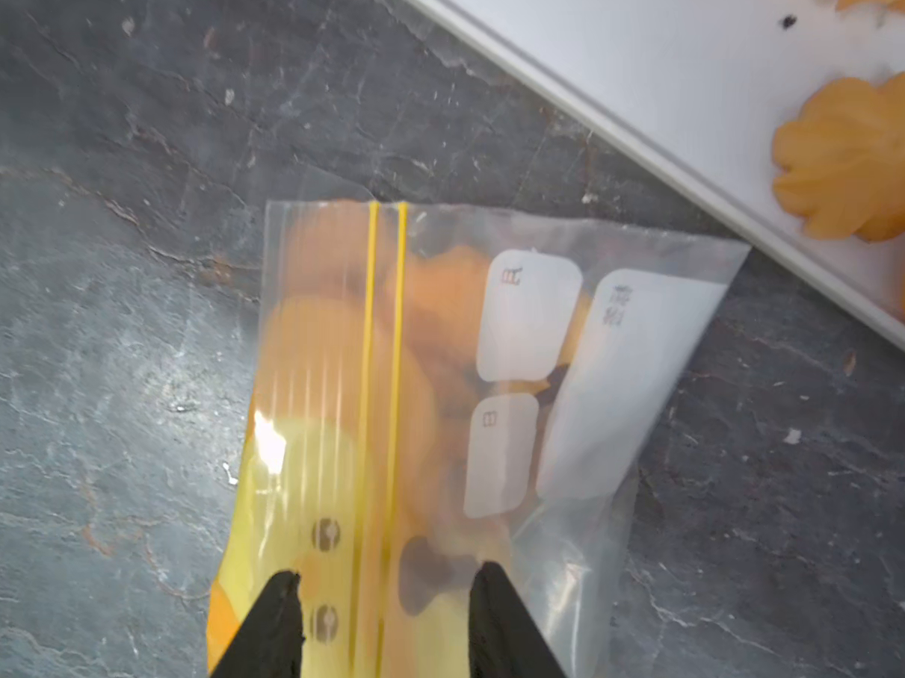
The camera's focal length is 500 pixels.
if the hand moves 200 millimeters straight ahead, does it still fall short of the white tray at (647, 36)
Answer in JSON. Answer: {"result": false}
how to center the jaws on the white tray at (647, 36)? left or right, up or down, how much
(in mm) Answer in JSON. Count left and down as positive. Answer: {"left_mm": -81, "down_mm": -93}
